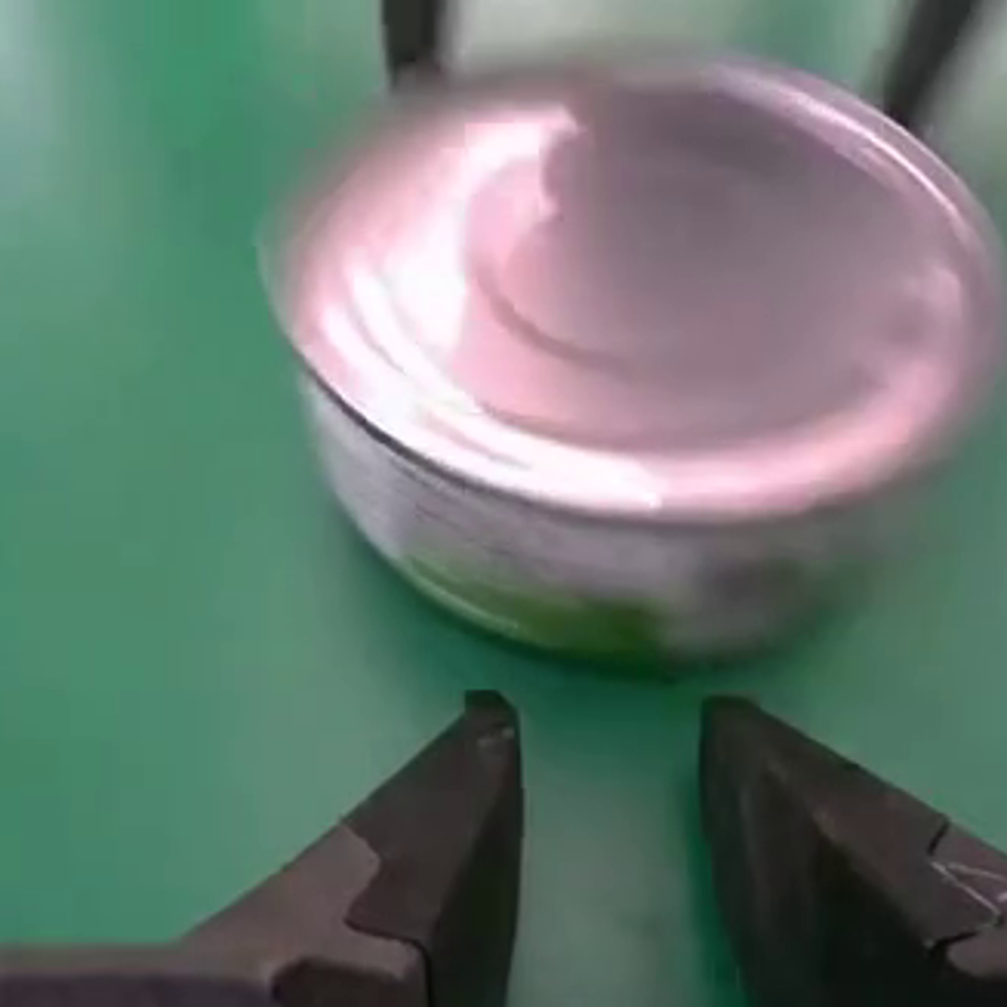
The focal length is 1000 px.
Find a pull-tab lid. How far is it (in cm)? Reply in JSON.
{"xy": [642, 278], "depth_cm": 11.0}
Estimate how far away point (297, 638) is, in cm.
12.5
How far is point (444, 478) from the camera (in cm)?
9.7
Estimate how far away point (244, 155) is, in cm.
18.3
